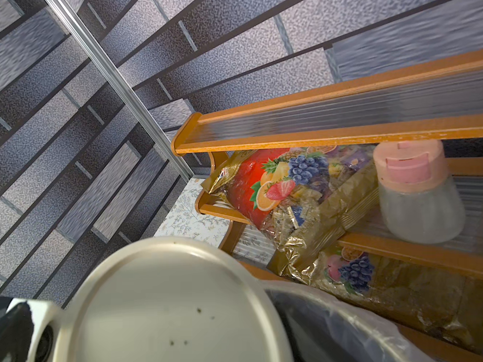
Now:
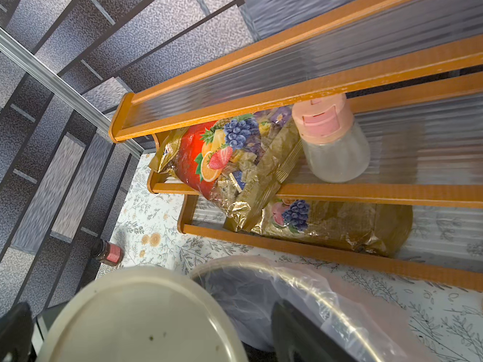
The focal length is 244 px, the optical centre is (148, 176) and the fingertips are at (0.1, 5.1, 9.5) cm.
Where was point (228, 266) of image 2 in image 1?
[277, 290]
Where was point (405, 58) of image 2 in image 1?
out of view
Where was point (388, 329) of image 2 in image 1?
out of view
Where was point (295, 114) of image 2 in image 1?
[377, 156]
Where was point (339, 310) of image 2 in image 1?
[408, 361]
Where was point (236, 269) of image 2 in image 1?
[286, 294]
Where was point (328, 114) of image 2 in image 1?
[418, 161]
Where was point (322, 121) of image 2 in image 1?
[410, 167]
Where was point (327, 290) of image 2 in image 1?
[395, 336]
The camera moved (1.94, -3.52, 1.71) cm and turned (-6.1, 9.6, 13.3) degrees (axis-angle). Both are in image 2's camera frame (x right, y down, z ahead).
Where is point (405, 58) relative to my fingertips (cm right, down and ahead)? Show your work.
Match in image 1: out of view, so can't triangulate
Depth ≈ 19.5 cm
Right of the camera ≈ 20.6 cm
Down from the camera ≈ -8.8 cm
Offset = (right, down, depth) − fingertips = (20.6, -8.8, 19.5) − (0.1, 5.1, 9.5) = (20.5, -13.9, 10.0) cm
Would closing now pinch that exact spot? no
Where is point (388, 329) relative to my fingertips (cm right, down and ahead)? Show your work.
Match in image 1: out of view, so can't triangulate
Depth ≈ 16.0 cm
Right of the camera ≈ 15.8 cm
Down from the camera ≈ 9.5 cm
Offset = (right, down, depth) − fingertips = (15.8, 9.5, 16.0) − (0.1, 5.1, 9.5) = (15.7, 4.4, 6.5) cm
Would closing now pinch that exact spot? no
